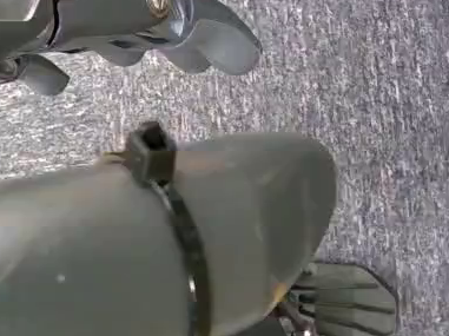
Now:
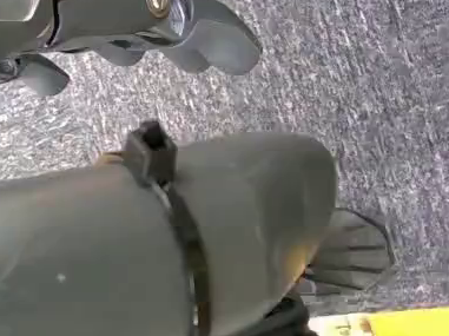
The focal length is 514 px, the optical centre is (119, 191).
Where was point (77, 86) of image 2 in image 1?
[101, 79]
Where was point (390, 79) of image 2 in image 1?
[434, 142]
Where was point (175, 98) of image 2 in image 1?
[202, 112]
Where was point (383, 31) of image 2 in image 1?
[438, 90]
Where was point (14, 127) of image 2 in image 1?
[27, 106]
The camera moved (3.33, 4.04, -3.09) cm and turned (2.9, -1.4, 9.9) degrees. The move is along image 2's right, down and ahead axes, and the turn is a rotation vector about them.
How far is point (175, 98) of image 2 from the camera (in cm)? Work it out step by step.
Match in image 1: (202, 112)
Lens distortion: small
Corrected for the turn = (202, 112) rotated by (-2.9, 1.4, -9.9) degrees = (202, 124)
Disparity in x = 202 - 175 = 27 px
Pixels from centre = 202 - 119 = 83 px
Depth = (focal length * move right - pixels from centre * move ahead) / disparity = (514 * 3.33 - 83 * (-3.09)) / 27 = (1711.62 - (-256.47)) / 27 = 1968.09 / 27 = 72.9 cm
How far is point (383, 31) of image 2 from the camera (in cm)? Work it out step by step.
Match in image 1: (438, 90)
Lens distortion: small
Corrected for the turn = (438, 90) rotated by (-2.9, 1.4, -9.9) degrees = (432, 61)
Disparity in x = 432 - 383 = 49 px
Pixels from centre = 432 - 119 = 313 px
Depth = (focal length * move right - pixels from centre * move ahead) / disparity = (514 * 3.33 - 313 * (-3.09)) / 49 = (1711.62 - (-967.17)) / 49 = 2678.79 / 49 = 54.7 cm
